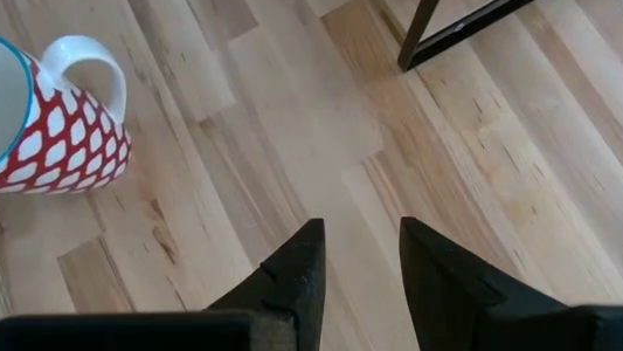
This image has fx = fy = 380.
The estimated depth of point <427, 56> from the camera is 11 in.
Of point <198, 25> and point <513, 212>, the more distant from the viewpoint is point <198, 25>.
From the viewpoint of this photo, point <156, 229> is 11 in away.
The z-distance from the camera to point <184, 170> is 12 in.
